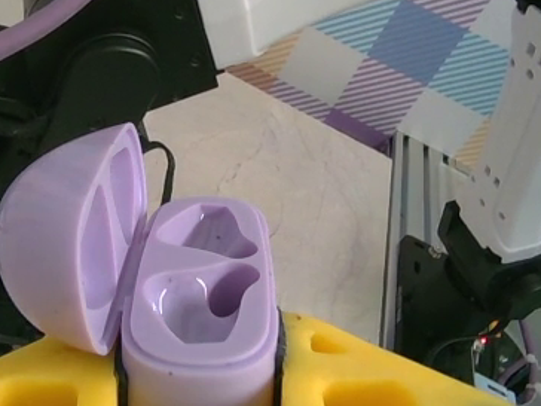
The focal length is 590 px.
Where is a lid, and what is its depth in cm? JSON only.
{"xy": [72, 214], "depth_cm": 6.8}
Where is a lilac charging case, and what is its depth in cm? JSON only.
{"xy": [180, 281], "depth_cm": 7.9}
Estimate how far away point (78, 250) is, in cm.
6.6
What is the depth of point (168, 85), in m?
0.219
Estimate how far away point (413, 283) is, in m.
0.552
